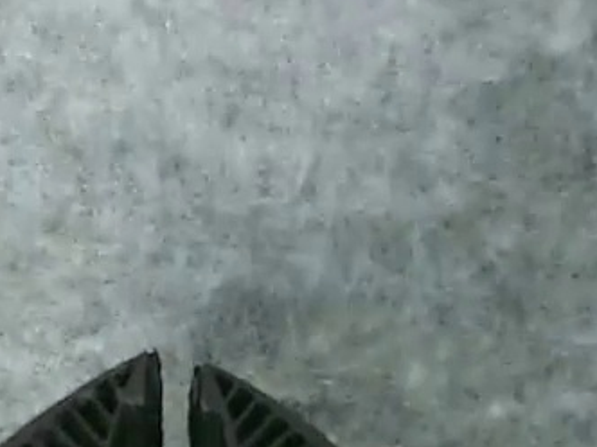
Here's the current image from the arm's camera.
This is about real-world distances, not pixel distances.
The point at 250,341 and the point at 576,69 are 3 in apart.
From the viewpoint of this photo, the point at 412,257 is 6 in away.
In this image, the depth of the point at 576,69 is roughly 6 in.
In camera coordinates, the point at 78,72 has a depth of 6 in.
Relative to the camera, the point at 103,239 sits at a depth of 6 in.
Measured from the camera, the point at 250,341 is 5 in away.
